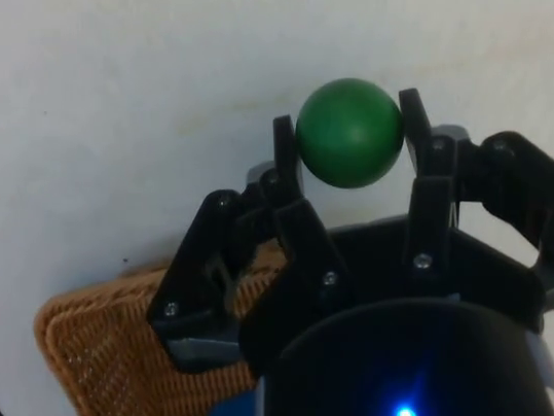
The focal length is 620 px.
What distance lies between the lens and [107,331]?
44.0 centimetres

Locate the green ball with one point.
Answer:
(348, 133)

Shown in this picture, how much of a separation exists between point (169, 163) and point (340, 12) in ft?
0.464

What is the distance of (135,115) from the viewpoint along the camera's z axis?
0.389 meters

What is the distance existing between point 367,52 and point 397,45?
1.7 centimetres

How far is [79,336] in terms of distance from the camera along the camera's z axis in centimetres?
41.7

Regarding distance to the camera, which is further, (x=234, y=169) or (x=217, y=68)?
(x=234, y=169)

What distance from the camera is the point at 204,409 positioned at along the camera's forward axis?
480 mm

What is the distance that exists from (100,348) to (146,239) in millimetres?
82

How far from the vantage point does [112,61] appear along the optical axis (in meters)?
0.374

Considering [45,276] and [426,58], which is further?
[45,276]

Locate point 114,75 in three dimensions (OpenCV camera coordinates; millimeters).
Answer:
(-97, -79, 378)

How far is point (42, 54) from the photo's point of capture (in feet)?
1.234

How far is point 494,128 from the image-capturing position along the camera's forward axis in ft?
1.220

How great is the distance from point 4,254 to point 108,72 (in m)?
0.164

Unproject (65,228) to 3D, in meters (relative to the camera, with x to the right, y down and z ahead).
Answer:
(-0.146, 0.014, 0.434)

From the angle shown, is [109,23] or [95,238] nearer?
[109,23]

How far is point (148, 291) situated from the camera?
0.375 meters
